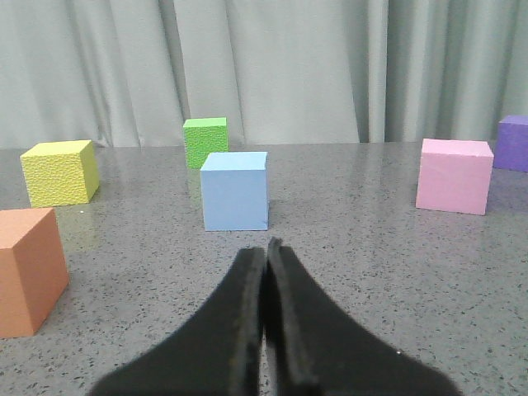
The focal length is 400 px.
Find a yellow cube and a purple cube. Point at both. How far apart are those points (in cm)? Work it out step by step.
Yellow cube: pixel (61, 175), depth ≈ 45.0 cm
Purple cube: pixel (512, 138), depth ≈ 51.3 cm
Difference across the image ≈ 53.8 cm
Depth difference = 51.3 − 45.0 = 6.3 cm
Distance = √(difference across the image² + depth difference²) = √(53.8² + 6.3²) = 54.2 cm
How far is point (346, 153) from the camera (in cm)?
63.5
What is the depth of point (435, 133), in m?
0.726
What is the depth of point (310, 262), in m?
0.324
